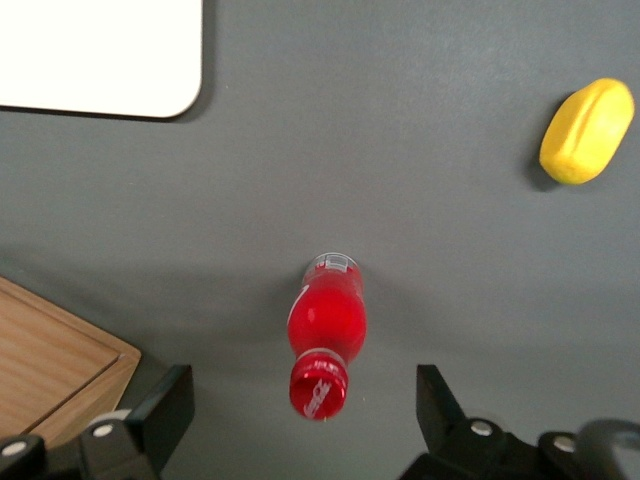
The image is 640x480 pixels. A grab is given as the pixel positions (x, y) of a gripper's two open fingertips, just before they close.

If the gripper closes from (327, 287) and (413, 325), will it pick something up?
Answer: No

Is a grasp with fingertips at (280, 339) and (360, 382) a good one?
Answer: Yes

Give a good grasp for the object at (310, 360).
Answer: [[274, 360], [367, 366]]

